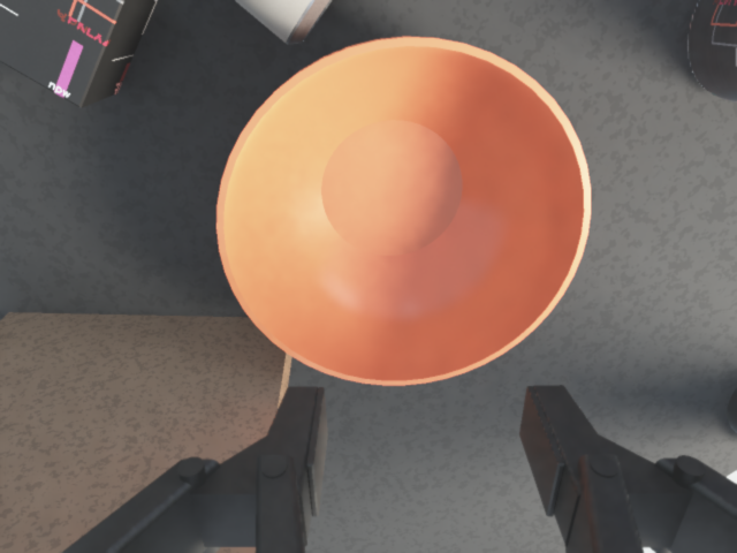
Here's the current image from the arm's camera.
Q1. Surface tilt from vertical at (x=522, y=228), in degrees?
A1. 37

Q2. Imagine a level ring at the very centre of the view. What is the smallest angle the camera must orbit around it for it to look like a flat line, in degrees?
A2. 61

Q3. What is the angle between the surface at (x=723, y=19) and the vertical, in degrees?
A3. 0

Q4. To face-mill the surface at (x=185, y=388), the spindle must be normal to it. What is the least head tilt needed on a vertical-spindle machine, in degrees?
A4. 90

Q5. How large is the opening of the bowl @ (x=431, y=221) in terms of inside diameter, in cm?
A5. 16

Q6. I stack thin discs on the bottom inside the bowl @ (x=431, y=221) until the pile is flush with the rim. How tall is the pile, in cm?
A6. 7

